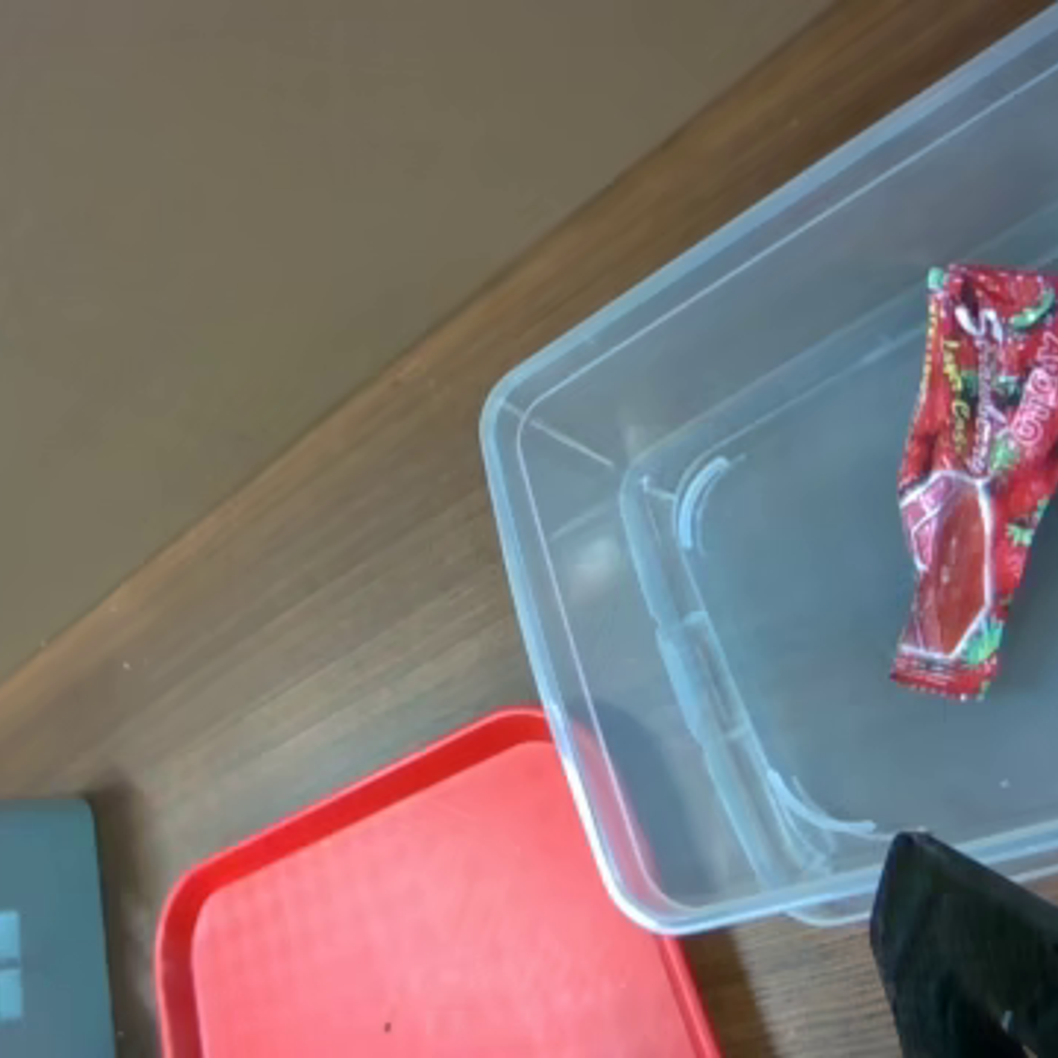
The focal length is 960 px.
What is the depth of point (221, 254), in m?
0.429
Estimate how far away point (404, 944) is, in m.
0.426
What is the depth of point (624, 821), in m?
0.271
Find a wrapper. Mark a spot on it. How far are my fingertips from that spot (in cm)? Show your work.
Where the fingertips would meet: pixel (415, 877), depth ≈ 9.5 cm
Wrapper: pixel (985, 468), depth ≈ 29.7 cm
Forward = object depth − fingertip depth = 29.7 − 9.5 = 20.2 cm
Right of the fingertips ≈ 17.8 cm
Down from the fingertips ≈ -5.3 cm
Straight-line distance = √(forward² + right² + down²) = √(20.2² + 17.8² + (-5.3)²) = 27.4 cm
